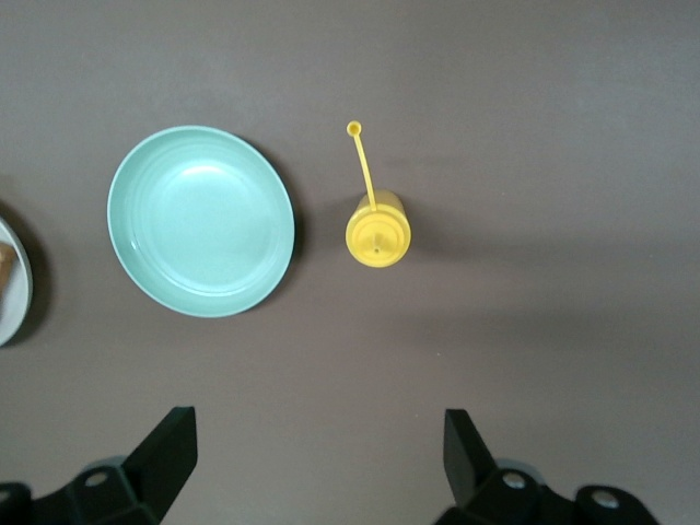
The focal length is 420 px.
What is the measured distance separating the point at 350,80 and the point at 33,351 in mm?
497

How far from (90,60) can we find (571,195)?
50.8 centimetres

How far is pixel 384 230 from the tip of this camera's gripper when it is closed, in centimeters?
16.1

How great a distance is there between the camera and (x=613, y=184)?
41.9cm

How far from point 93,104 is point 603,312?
1.914 feet

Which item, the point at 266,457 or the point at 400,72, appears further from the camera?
the point at 266,457

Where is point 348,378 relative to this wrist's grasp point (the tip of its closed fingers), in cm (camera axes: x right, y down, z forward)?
(0.5, 7.4, 33.1)

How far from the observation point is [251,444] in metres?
0.528

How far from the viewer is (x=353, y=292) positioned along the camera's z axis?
1.536ft

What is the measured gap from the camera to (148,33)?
418mm

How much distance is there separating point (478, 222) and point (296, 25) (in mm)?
265

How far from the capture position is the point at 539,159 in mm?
418

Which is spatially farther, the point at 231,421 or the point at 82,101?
the point at 231,421

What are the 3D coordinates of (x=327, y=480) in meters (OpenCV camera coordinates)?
(-0.032, 0.274, 0.533)

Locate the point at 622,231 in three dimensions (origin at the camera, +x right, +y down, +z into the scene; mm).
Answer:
(276, -34, 430)

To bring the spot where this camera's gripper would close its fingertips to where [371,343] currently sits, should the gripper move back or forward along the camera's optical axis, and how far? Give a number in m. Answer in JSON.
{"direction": "forward", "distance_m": 0.318}

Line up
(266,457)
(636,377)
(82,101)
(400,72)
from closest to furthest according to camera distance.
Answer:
(400,72) → (82,101) → (636,377) → (266,457)

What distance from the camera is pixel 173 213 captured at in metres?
0.455

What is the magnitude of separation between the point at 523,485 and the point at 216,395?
47.4 cm

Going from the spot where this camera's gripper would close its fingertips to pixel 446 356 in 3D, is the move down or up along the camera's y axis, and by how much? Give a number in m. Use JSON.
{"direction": "down", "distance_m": 0.044}

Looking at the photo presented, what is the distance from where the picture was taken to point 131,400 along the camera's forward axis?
1.721 feet

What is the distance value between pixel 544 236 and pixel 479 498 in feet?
1.268

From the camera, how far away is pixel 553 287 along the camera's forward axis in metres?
0.449

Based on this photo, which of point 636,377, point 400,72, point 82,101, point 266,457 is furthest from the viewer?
point 266,457

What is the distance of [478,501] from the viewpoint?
0.097m

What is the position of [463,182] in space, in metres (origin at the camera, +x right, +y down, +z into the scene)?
(0.112, -0.084, 0.429)

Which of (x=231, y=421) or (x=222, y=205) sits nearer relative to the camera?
(x=222, y=205)
